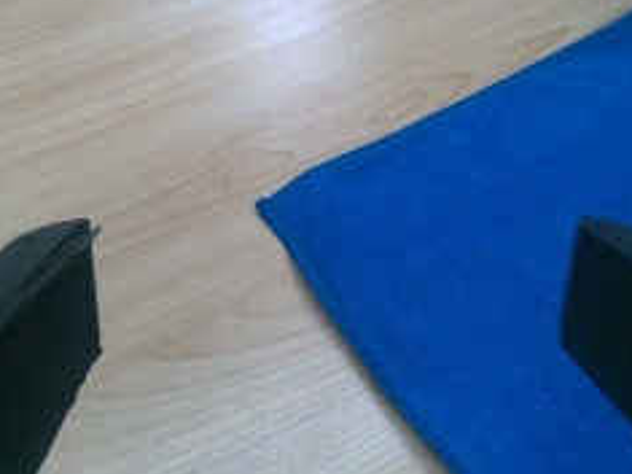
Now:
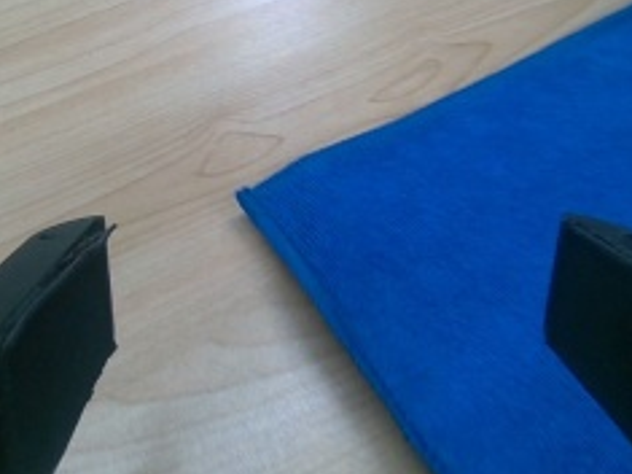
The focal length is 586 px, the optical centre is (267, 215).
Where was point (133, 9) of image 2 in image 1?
[167, 50]
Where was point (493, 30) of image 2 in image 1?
[473, 63]
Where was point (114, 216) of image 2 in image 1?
[155, 216]
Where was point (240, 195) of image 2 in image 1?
[257, 203]
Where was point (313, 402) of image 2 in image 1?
[318, 360]
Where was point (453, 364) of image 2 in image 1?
[433, 331]
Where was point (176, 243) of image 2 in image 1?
[206, 237]
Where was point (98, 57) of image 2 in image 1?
[139, 90]
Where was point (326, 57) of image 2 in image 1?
[330, 87]
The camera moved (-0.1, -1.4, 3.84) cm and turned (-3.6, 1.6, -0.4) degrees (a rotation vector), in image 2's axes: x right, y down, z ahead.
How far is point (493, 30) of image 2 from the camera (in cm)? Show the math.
In image 1: (473, 63)
Lens distortion: small
Without the rotation = (473, 63) rotated by (3.6, -1.6, 0.4) degrees = (460, 26)
Disparity in x = 460 - 493 = -33 px
Pixels from centre = 460 - 267 = 193 px
Depth = (focal length · move right - pixels from centre · move ahead) / disparity = (586 · (-0.1) - 193 · 3.84) / (-33) = (-58.6 - 741.12) / (-33) = -799.72 / (-33) = 24.2 cm
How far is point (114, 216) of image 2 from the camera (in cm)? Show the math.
In image 1: (155, 216)
Lens distortion: small
Without the rotation = (155, 216) rotated by (3.6, -1.6, 0.4) degrees = (138, 178)
Disparity in y = 178 - 216 = -38 px
Pixels from centre = 178 - 215 = -37 px
Depth = (focal length · move down - pixels from centre · move ahead) / disparity = (586 · (-1.4) - (-37) · 3.84) / (-38) = (-820.4 - (-142.08)) / (-38) = -678.32 / (-38) = 17.9 cm
